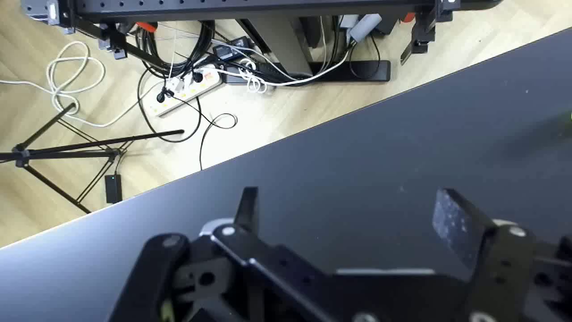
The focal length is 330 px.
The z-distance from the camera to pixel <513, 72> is 41 cm.
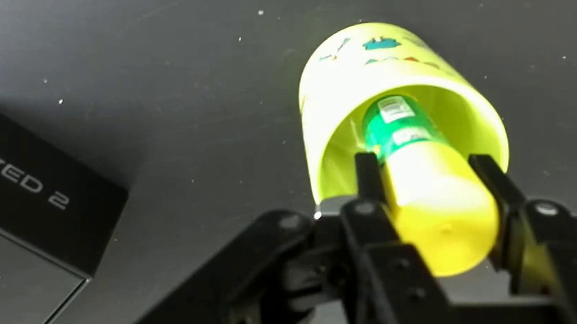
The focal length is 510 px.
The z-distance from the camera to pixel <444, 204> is 14 cm.
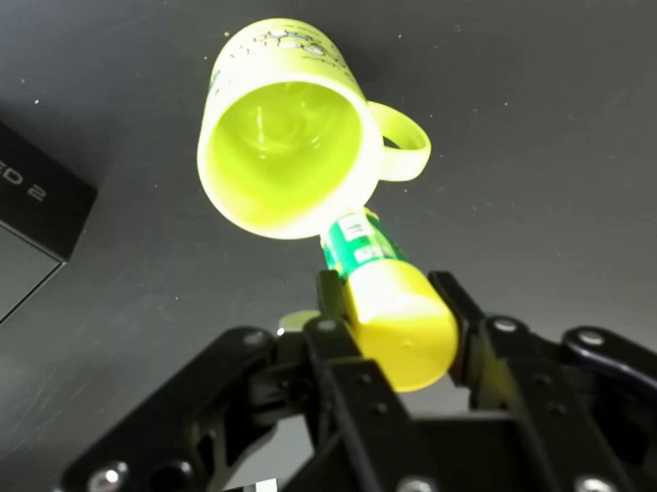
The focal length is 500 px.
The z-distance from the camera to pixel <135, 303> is 40 cm.
